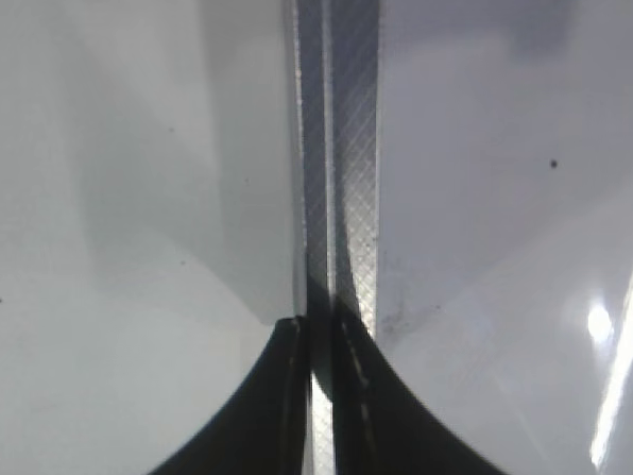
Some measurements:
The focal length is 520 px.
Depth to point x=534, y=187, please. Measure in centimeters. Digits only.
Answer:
11.6
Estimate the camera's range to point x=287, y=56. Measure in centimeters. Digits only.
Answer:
9.9
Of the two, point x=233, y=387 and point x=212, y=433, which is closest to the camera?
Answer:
point x=212, y=433
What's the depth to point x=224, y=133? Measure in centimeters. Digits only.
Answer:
10.3
